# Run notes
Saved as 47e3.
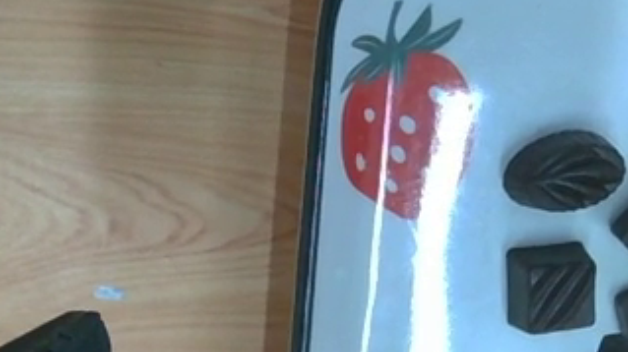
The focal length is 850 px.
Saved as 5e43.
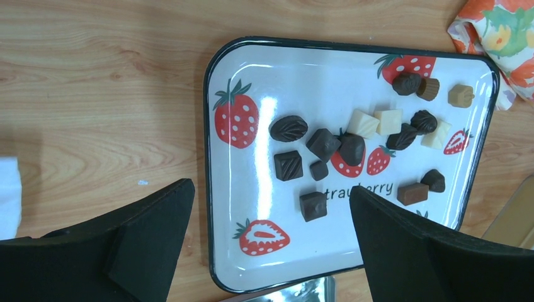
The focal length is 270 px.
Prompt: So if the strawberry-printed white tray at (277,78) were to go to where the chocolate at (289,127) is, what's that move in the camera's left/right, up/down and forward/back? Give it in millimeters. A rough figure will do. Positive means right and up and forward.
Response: 12, -45, 6

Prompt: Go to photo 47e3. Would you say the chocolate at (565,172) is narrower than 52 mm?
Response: yes

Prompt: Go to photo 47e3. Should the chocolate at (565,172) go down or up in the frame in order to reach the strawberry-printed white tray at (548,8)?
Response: up

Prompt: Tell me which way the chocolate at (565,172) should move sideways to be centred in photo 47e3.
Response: left

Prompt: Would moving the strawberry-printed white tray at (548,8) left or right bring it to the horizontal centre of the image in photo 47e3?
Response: left

